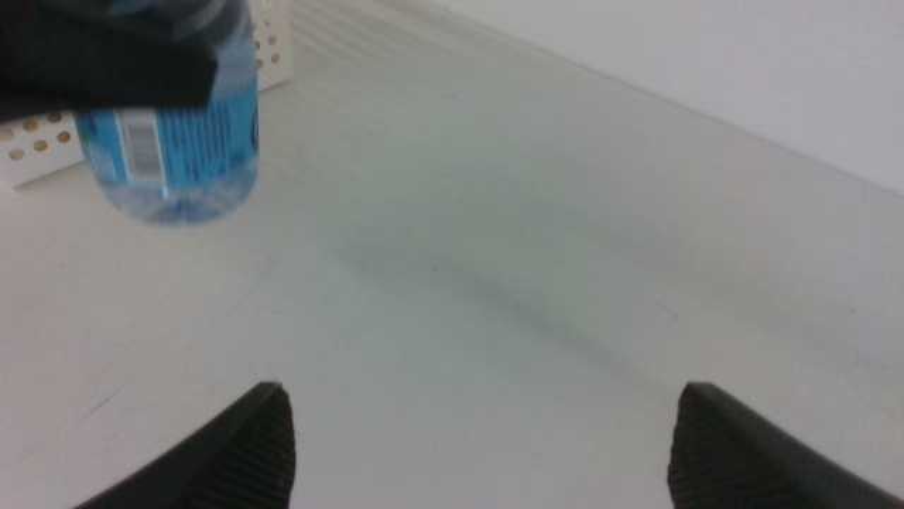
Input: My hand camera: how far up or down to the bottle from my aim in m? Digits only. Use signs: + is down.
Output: -0.025
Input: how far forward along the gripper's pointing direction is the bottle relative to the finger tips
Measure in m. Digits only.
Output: 0.131
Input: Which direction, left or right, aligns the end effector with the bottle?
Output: left
